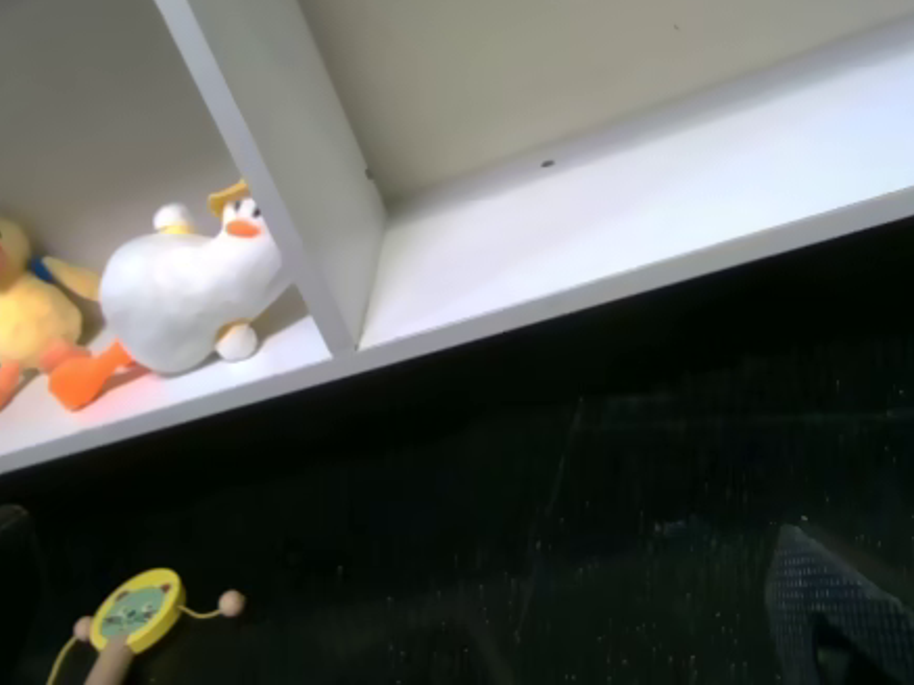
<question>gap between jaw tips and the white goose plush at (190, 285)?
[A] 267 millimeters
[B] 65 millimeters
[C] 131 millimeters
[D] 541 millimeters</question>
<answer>A</answer>
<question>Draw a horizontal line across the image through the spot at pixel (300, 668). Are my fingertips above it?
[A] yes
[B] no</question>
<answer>A</answer>
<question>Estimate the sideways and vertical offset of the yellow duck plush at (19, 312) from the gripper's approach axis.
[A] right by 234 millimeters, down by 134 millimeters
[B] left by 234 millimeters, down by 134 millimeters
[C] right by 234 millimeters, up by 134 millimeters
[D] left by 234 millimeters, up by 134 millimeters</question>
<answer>B</answer>
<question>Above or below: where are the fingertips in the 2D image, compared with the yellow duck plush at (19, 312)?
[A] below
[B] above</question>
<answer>A</answer>
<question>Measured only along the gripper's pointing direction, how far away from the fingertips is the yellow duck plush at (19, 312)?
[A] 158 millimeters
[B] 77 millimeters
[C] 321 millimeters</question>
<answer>C</answer>
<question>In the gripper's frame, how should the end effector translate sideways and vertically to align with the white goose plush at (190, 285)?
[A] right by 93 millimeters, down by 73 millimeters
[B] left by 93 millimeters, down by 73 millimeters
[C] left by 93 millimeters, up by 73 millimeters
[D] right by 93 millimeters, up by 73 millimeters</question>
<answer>B</answer>
